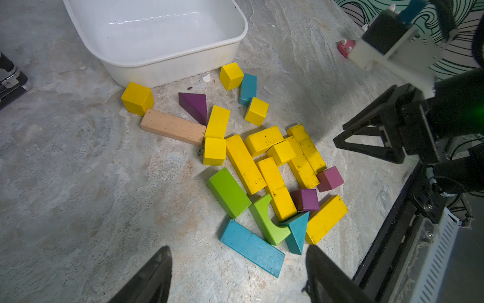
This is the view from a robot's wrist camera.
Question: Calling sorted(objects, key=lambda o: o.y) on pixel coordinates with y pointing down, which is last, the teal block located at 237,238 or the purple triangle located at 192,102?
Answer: The teal block.

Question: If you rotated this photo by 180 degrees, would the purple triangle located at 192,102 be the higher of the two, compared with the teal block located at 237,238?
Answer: No.

